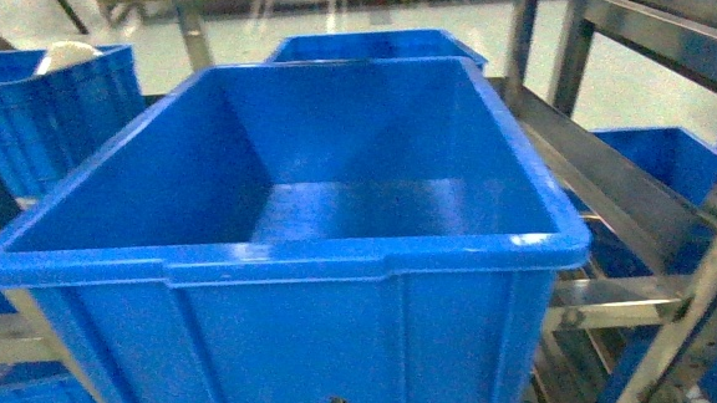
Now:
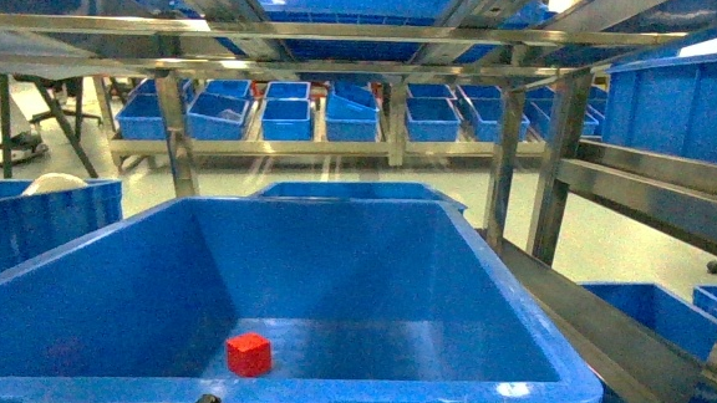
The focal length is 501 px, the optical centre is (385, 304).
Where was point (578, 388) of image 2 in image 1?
[572, 237]
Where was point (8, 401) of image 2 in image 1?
[150, 264]
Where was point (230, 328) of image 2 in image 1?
[268, 195]
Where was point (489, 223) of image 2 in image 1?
[510, 69]
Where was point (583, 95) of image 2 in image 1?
out of view
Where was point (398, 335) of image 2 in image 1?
[423, 194]
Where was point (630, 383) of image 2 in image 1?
[633, 229]
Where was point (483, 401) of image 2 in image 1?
[498, 249]
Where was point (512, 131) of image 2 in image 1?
out of view
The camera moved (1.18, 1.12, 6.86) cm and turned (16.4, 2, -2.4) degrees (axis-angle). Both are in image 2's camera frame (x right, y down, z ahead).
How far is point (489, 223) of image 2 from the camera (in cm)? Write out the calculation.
Same point in image 1: (510, 69)
Lens distortion: small
With the camera's turn undone = (510, 69) rotated by (-16.4, -2, 2.4) degrees = (488, 233)
Shift in y = 233 − 223 = 10 px
Pixels from centre = 233 − 304 = -71 px
Depth = (focal length × move down − pixels from centre × move ahead) / shift = (501 × 1.12 − (-71) × 6.86) / 10 = (561.12 − (-487.06)) / 10 = 1048.18 / 10 = 104.8 cm
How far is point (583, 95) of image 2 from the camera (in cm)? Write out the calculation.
Same point in image 1: out of view, so can't triangulate
Depth by eye ≈ 91.2 cm
